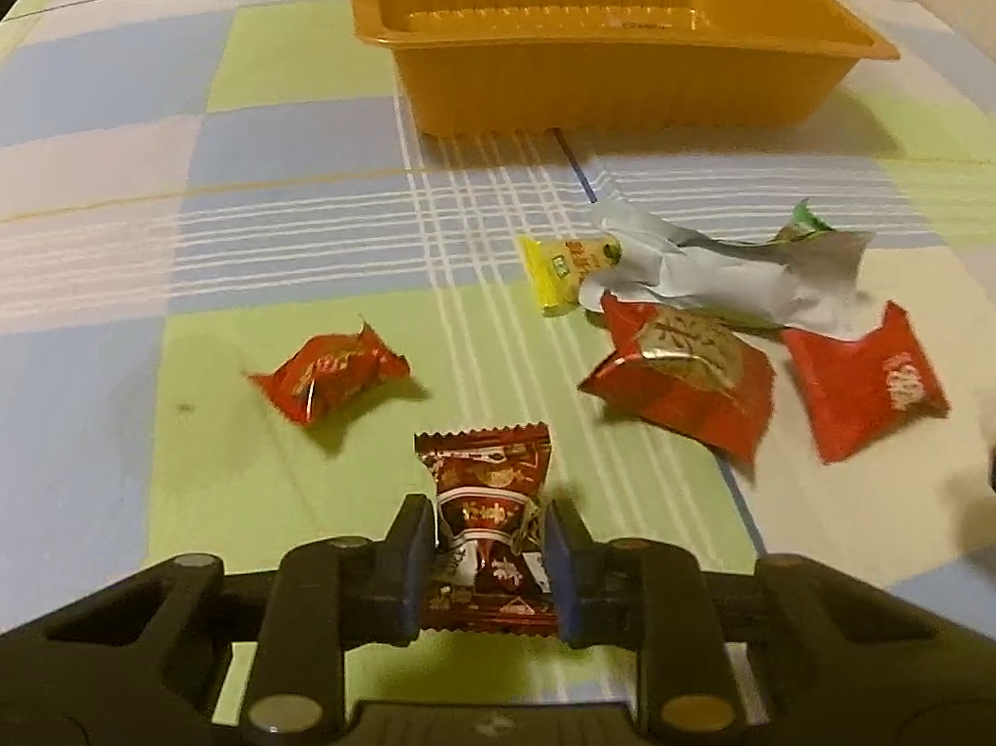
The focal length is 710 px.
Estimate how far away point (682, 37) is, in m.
0.275
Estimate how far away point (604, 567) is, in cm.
10.2
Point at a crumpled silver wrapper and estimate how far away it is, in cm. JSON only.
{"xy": [719, 271], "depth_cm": 23.8}
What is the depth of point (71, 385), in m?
0.211
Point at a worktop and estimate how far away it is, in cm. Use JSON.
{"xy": [38, 271], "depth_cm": 24.6}
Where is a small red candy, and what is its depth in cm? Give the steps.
Position in the image: (329, 375)
Edges: (270, 403), (385, 344)
Span in pixels = √((385 − 270)² + (403 − 344)²) = 129 px
Actual span ≈ 4.0 cm
Depth = focal length × actual span ÷ span in pixels = 710 × 4.0 ÷ 129 = 22.0 cm
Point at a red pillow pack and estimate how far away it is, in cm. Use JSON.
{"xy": [864, 384], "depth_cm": 20.7}
